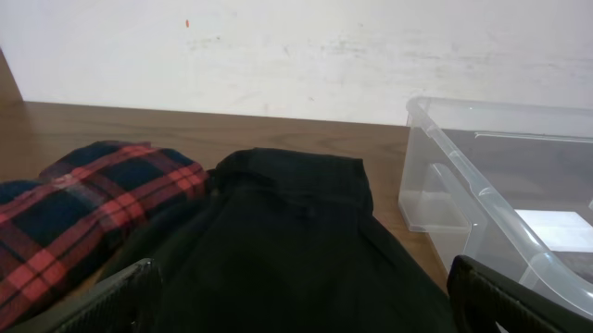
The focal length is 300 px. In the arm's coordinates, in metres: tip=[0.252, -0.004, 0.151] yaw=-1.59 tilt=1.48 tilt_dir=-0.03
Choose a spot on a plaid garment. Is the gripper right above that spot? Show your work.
Plaid garment: pixel (72, 212)
Going straight down, the gripper lands: below the picture
Gap right in the picture ≈ -0.194 m
Gap up in the picture ≈ 0.143 m
Picture right, in the arm's axes = (cos(yaw), sin(yaw)) = (cos(-1.59), sin(-1.59)) = (-0.019, -1.000)
Picture up, in the arm's axes = (-sin(yaw), cos(yaw)) = (1.000, -0.019)
Move = gap right × picture right + gap up × picture up = -0.194 × (-0.019, -1.000) + 0.143 × (1.000, -0.019) = (0.147, 0.191) m
Target = tip + move = (0.252, -0.004) + (0.147, 0.191) = (0.399, 0.187) m
Distance to move = √(0.147² + 0.191²) = 0.241 m
Lined up (within 0.02 m)? 0.241 ≥ 0.02, so no
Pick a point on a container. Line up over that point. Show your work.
Container: pixel (522, 176)
Going straight down, the gripper lands: below the picture
Gap right in the picture ≈ 0.314 m
Gap up in the picture ≈ 0.275 m
Picture right, in the arm's axes = (cos(yaw), sin(yaw)) = (cos(-1.59), sin(-1.59)) = (-0.019, -1.000)
Picture up, in the arm's axes = (-sin(yaw), cos(yaw)) = (1.000, -0.019)
Move = gap right × picture right + gap up × picture up = 0.314 × (-0.019, -1.000) + 0.275 × (1.000, -0.019) = (0.269, -0.319) m
Target = tip + move = (0.252, -0.004) + (0.269, -0.319) = (0.521, -0.323) m
Distance to move = √(0.269² + (-0.319)²) = 0.417 m
Lined up already (within 0.02 m)? 0.417 ≥ 0.02, so no
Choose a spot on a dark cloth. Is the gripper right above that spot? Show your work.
Dark cloth: pixel (281, 259)
Going straight down, the gripper lands: below the picture
Gap right in the picture ≈ -0.003 m
Gap up in the picture ≈ 0.120 m
Picture right, in the arm's axes = (cos(yaw), sin(yaw)) = (cos(-1.59), sin(-1.59)) = (-0.019, -1.000)
Picture up, in the arm's axes = (-sin(yaw), cos(yaw)) = (1.000, -0.019)
Move = gap right × picture right + gap up × picture up = -0.003 × (-0.019, -1.000) + 0.120 × (1.000, -0.019) = (0.120, 0.001) m
Target = tip + move = (0.252, -0.004) + (0.120, 0.001) = (0.372, -0.003) m
Distance to move = √(0.120² + 0.001²) = 0.120 m
Lined up (within 0.02 m)? 0.120 ≥ 0.02, so no
